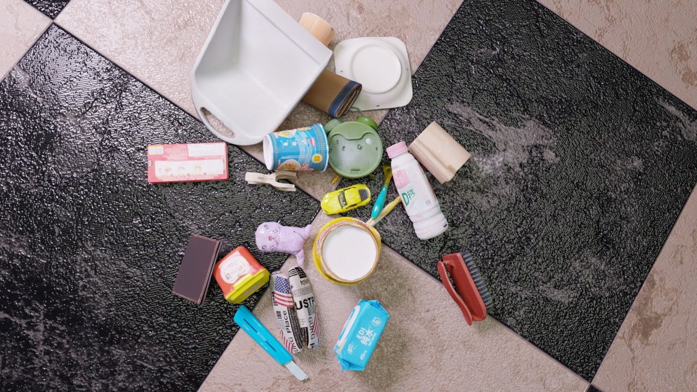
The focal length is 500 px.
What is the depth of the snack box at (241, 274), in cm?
95.4
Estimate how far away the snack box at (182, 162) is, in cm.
99.4
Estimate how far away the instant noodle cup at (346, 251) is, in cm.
95.8
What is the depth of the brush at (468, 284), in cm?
100.3
